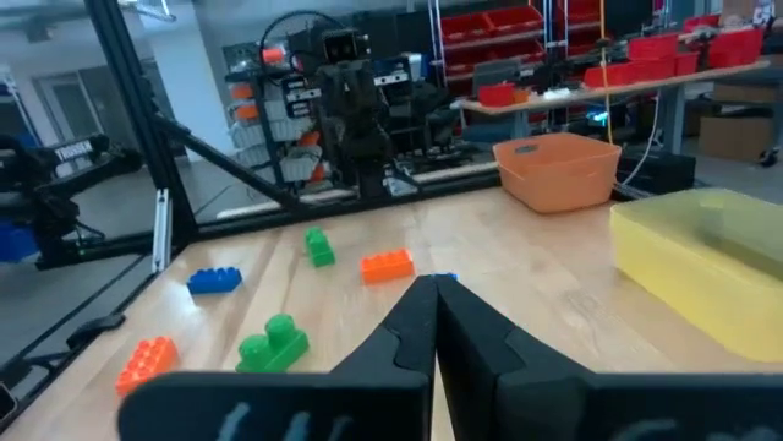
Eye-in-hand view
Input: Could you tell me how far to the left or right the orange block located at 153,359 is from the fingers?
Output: 23.9 centimeters left
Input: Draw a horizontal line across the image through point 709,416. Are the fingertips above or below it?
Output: Above
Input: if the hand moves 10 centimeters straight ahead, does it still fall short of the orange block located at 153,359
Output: Yes
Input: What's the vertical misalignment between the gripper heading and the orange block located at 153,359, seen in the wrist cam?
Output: 19.6 centimeters down
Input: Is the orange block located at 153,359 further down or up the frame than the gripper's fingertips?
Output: Down
